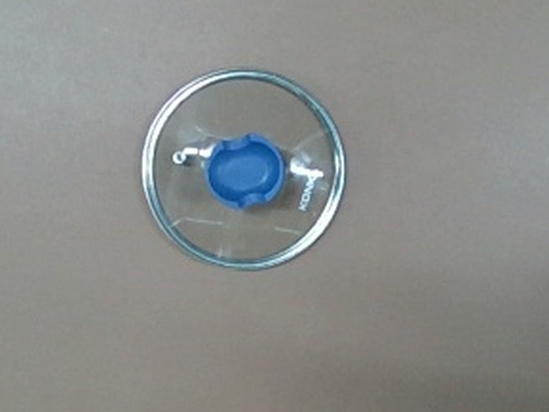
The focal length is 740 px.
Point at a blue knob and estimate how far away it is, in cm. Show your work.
Position in the image: (246, 169)
Edge pixels: (207, 182), (282, 161)
Size in the image = sqrt((282 - 207)**2 + (182 - 161)**2) = 78 px
Physical size ~ 6.2 cm
Distance = focal length * physical size / size in the image = 740 * 6.2 / 78 = 58.8 cm
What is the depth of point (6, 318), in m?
0.64
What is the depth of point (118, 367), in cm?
64.7
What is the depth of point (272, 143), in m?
0.64
